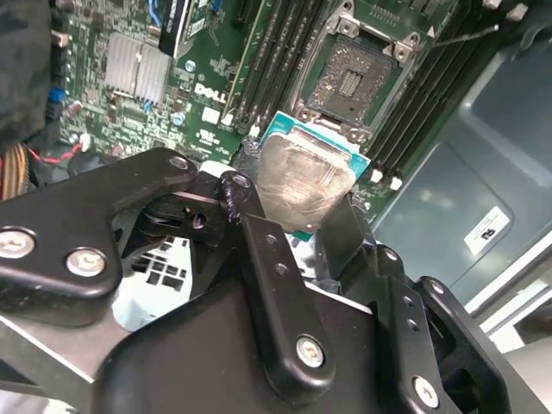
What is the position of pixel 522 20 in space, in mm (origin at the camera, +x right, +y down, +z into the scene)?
(176, -132, 241)

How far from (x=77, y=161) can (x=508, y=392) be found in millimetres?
339

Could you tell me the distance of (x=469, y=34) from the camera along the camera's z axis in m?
0.248

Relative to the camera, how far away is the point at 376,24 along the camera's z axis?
0.246m

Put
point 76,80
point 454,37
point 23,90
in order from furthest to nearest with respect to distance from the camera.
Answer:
point 76,80, point 454,37, point 23,90

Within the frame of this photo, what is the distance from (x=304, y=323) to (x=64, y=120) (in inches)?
12.17

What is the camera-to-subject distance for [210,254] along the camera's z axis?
0.356ft

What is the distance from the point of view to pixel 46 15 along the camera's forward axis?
0.220 meters

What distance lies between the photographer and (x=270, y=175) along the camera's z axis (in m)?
0.144

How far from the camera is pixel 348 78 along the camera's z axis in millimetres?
265

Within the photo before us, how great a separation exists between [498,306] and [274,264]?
0.180 m

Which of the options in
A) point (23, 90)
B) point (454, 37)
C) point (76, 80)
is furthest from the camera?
point (76, 80)

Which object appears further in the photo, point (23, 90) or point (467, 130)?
point (467, 130)

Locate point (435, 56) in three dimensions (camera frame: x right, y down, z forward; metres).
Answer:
(0.122, -0.113, 0.258)

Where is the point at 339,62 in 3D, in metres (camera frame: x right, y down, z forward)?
(0.049, -0.108, 0.257)

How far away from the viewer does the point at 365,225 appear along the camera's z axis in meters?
0.135

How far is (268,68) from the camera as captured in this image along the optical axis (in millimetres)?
264

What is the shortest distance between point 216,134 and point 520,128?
225mm

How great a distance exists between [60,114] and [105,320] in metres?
0.286

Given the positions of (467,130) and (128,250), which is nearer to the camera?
(128,250)

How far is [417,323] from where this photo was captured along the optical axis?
0.283ft

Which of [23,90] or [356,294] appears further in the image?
[23,90]

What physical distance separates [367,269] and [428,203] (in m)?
0.193
